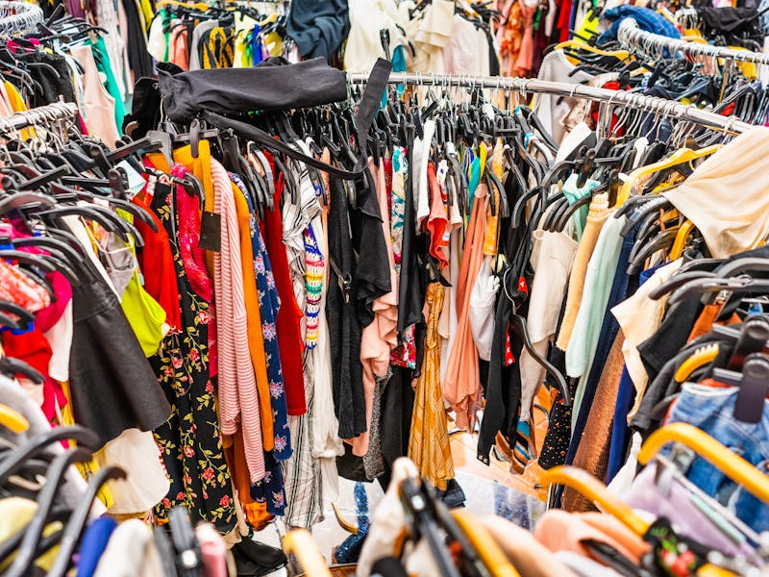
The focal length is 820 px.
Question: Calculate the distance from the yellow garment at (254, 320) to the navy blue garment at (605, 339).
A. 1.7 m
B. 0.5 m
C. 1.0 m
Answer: C

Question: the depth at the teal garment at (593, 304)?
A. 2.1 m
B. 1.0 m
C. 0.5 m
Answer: A

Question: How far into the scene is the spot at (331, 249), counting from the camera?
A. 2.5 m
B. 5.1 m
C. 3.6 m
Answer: A

